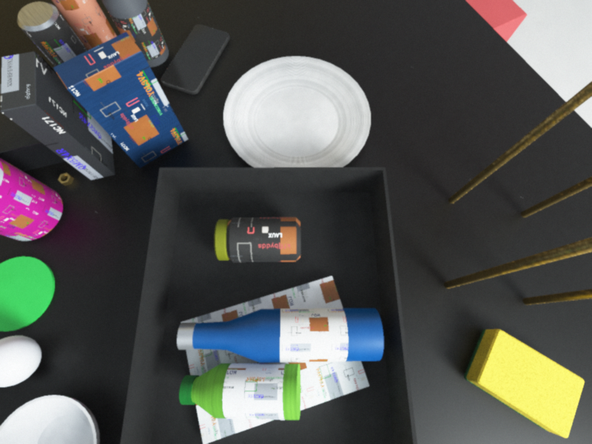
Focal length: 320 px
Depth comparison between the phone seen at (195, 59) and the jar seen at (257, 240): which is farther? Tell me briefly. The phone is the more distant one.
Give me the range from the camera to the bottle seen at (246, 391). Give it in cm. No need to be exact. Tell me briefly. 33 centimetres from the camera.
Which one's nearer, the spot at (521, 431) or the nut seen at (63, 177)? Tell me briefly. The spot at (521, 431) is nearer.
